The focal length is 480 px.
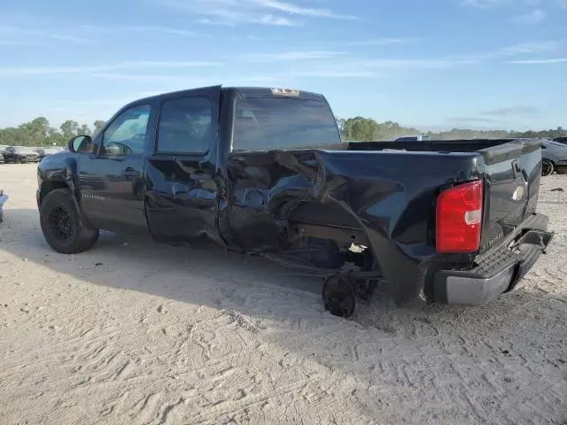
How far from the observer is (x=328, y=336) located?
370 centimetres

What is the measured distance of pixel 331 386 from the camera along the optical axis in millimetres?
2998

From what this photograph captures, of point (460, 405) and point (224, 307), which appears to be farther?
point (224, 307)

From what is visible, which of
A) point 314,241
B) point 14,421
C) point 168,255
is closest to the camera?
point 14,421

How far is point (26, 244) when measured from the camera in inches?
270

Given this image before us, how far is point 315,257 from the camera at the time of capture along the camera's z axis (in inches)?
169

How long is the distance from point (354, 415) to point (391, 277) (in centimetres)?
110

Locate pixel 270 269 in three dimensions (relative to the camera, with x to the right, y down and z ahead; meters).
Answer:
(-0.15, 0.65, 5.38)

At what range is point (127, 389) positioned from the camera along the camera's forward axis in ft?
9.87

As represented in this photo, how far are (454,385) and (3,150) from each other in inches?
1535

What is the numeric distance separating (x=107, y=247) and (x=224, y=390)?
4241mm

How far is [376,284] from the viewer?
4.06 metres

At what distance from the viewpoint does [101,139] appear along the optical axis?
5.68 meters

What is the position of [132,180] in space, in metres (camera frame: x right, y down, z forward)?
(-1.66, -0.35, 5.22)

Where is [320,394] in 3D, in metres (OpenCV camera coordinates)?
(0.23, 1.11, 2.92)

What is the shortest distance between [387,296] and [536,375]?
1.59 metres

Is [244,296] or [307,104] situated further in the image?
[307,104]

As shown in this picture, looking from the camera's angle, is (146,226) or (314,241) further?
(146,226)

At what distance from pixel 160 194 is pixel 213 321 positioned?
1.60 m

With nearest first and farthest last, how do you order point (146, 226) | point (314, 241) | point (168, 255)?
point (314, 241)
point (146, 226)
point (168, 255)

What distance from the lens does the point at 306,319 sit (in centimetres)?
402

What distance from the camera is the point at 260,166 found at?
4.12 metres

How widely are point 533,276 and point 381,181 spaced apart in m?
2.58
